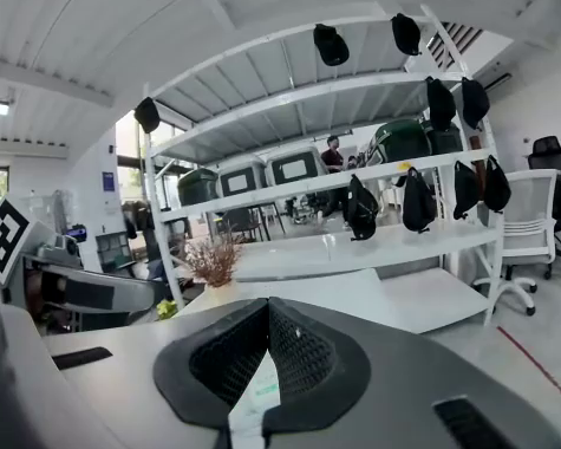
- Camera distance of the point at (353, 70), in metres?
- 1.068 metres
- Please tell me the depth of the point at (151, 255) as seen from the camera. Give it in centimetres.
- 150.4 centimetres
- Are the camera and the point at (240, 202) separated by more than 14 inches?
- yes
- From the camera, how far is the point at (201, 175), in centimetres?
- 104.4 centimetres
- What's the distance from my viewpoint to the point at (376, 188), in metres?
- 3.654 metres
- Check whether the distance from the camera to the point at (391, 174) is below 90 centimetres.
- yes
